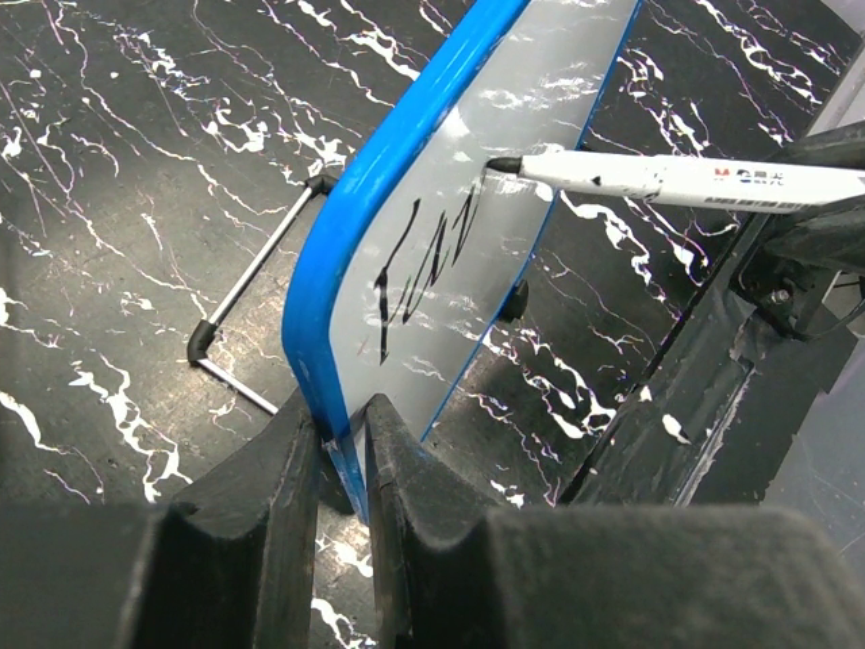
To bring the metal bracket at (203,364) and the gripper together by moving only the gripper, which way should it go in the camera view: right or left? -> left
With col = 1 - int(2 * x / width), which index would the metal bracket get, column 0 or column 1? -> column 1
